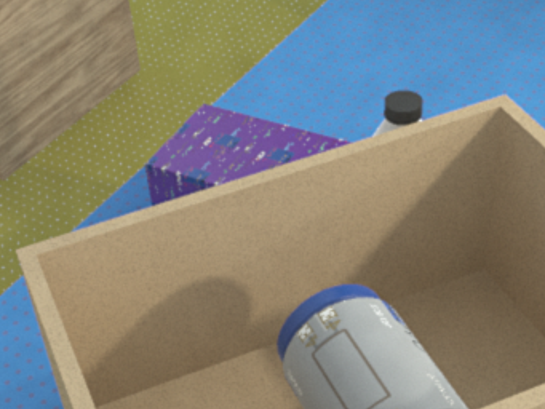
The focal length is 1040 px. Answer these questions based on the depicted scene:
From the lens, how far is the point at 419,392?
23.93 inches

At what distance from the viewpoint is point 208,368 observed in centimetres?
82.5

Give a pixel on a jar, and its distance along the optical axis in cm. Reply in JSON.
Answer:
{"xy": [362, 373], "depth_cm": 62.3}

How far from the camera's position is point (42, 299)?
657 millimetres

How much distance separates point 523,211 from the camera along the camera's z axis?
801 mm

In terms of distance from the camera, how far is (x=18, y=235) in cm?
192.8

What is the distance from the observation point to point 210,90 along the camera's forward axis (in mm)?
2258

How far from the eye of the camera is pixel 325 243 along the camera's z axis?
79.7cm

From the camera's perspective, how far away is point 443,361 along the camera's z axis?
81.7 centimetres
